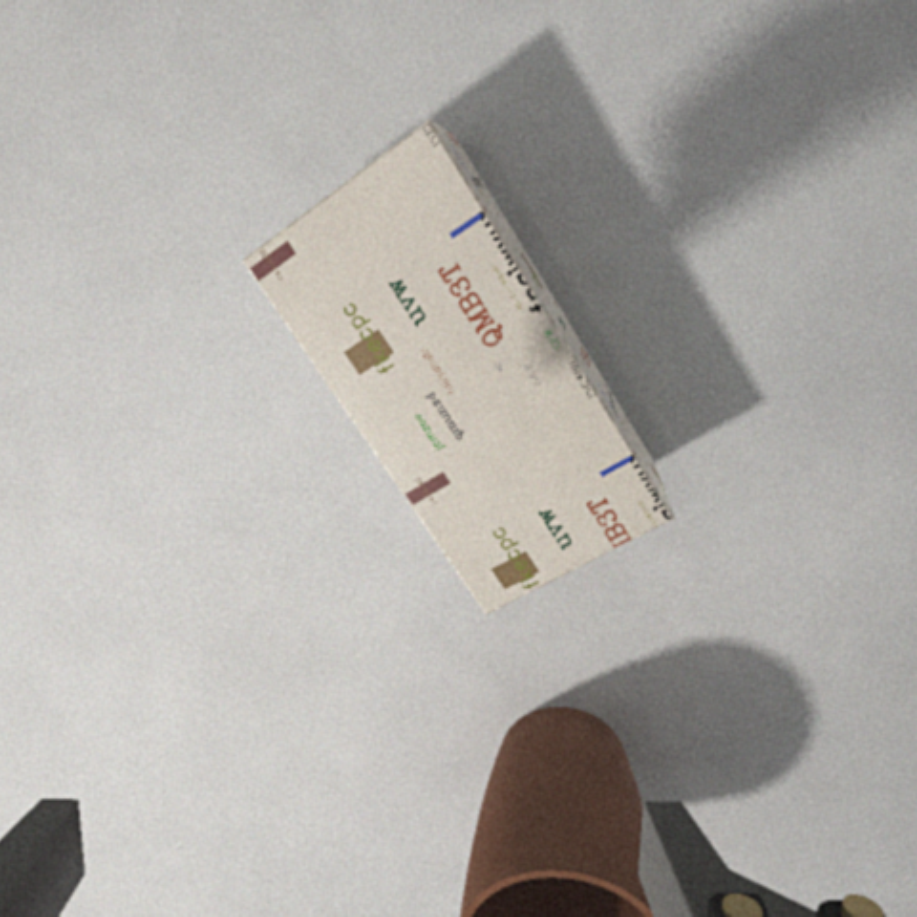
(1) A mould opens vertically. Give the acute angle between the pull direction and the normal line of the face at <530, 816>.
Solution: about 88°
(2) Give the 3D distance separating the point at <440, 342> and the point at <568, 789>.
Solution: about 6 inches
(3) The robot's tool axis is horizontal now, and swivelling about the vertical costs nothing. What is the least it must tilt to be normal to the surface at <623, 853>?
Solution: about 1°
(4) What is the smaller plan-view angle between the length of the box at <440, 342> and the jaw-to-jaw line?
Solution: about 56°
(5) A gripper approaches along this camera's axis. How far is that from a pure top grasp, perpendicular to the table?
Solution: about 19°
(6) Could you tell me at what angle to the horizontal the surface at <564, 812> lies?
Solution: about 88°
